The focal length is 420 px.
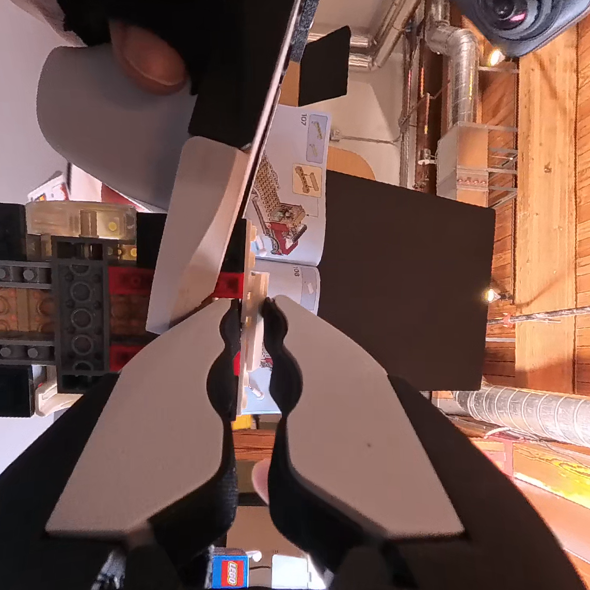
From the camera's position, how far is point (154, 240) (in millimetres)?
126

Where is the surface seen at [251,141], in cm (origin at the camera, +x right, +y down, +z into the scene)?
(-1.1, -3.4, 9.8)

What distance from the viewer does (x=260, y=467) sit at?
2.945 ft

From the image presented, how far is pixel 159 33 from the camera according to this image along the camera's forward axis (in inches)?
3.60

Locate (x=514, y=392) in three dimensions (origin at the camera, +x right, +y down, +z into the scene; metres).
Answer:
(1.308, 0.617, 2.638)

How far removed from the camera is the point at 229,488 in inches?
2.81

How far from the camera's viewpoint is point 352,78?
5314 mm

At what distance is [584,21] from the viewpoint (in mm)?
3613

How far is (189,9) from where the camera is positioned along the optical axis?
90 millimetres

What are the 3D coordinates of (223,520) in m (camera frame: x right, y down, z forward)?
(-0.014, 0.042, 0.072)

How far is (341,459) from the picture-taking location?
74mm

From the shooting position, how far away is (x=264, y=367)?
1.640ft
